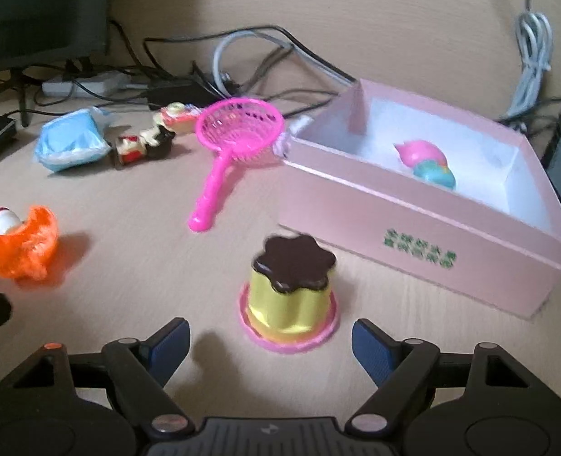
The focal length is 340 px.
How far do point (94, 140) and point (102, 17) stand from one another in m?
0.18

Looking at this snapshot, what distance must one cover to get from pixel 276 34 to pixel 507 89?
0.997 feet

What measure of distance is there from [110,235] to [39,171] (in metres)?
0.16

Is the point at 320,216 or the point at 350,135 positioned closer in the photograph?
the point at 320,216

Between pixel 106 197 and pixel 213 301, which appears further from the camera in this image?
pixel 106 197

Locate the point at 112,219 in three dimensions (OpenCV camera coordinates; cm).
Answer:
(-12.9, -0.8, 23.8)

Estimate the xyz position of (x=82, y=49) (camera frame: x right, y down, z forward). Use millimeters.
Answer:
(-247, -231, 332)

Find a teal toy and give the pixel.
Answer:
[436, 175]

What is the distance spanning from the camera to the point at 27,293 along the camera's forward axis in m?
0.17

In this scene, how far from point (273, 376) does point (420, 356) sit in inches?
3.67

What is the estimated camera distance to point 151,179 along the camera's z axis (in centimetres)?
28.2

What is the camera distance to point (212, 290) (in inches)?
7.69

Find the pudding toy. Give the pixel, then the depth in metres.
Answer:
(290, 295), 0.152 metres

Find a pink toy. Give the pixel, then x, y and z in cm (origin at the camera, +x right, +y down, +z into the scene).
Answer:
(420, 152), at (13.1, -7.2, 29.4)

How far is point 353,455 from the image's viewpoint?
0.05 meters

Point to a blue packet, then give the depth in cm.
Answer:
(70, 143), 26.0 cm

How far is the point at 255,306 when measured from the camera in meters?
0.17

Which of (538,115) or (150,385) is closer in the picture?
(150,385)

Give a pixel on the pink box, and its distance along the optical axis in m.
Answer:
(424,227), 0.191 m

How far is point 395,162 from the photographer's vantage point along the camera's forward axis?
0.33 meters

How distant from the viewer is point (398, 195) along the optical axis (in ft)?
0.62

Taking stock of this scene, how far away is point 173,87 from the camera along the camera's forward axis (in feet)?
1.32

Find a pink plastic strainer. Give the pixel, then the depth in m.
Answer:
[236,136], 0.328 m
